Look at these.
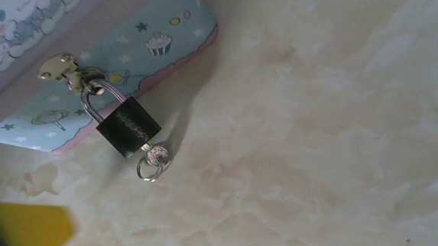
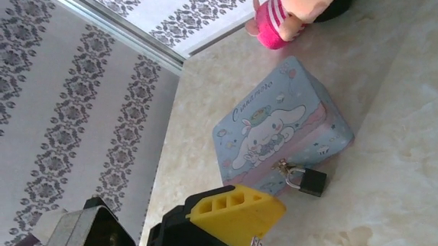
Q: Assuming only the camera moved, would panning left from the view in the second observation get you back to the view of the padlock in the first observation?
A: no
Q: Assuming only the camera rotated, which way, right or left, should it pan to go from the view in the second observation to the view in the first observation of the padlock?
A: right
